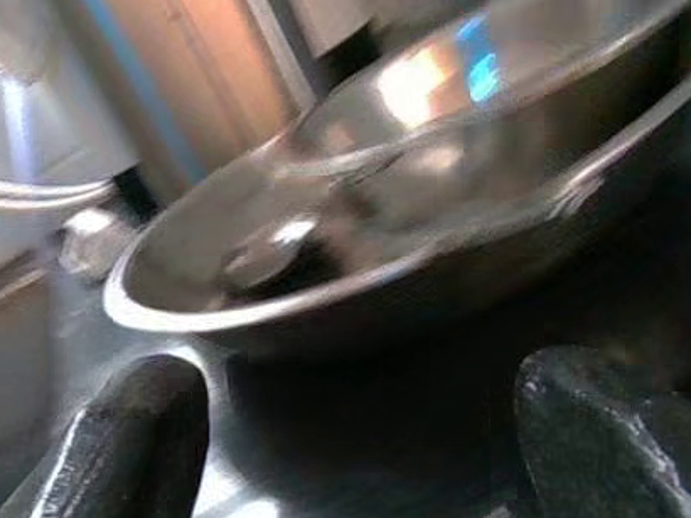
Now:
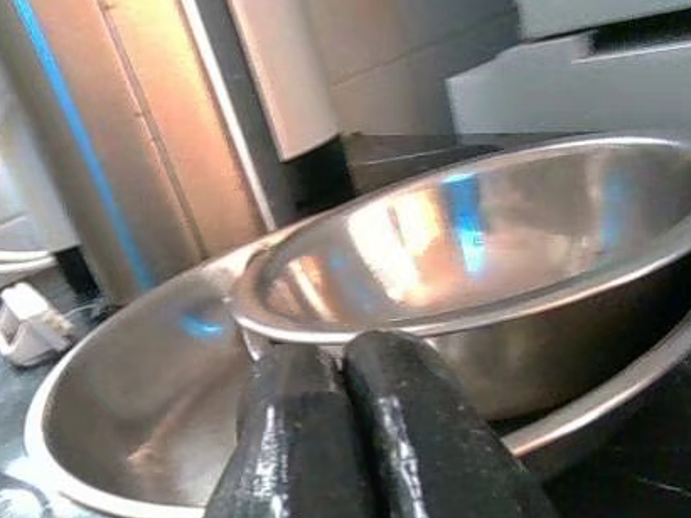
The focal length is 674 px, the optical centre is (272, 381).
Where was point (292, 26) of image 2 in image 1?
out of view
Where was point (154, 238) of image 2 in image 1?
[202, 140]
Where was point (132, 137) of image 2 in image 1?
[170, 43]
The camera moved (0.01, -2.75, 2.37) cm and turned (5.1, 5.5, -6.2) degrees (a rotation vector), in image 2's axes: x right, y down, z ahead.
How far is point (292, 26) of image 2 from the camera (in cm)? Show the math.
Match in image 1: out of view, so can't triangulate
Depth ≈ 38.9 cm
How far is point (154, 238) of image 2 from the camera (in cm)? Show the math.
Match in image 1: (202, 140)
Lens distortion: small
Corrected for the turn = (202, 140) rotated by (-5.1, -5.5, 6.2) degrees = (162, 194)
Parallax in y = 194 − 238 = -44 px
Pixels from centre = 194 − 381 = -187 px
Depth = (focal length × move down − pixels from centre × move ahead) ÷ parallax = (674 × (-2.75) − (-187) × 2.37) ÷ (-44) = (-1853.5 − (-443.19)) ÷ (-44) = -1410.31 ÷ (-44) = 32.1 cm
